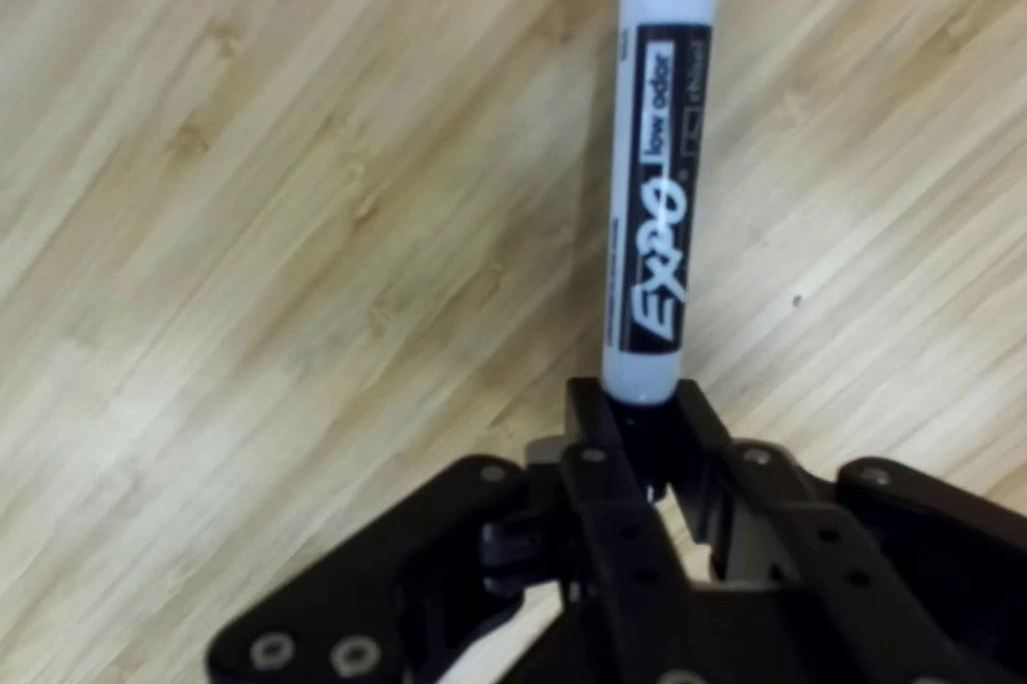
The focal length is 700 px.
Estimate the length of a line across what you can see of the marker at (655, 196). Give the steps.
Physical size ~ 1.7 cm
Edges: (611, 194), (693, 199)
Size in pixels = sqrt((693 - 611)**2 + (199 - 194)**2) = 82 px
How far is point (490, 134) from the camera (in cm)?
15.9
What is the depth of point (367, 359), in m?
0.179
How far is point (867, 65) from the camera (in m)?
0.165
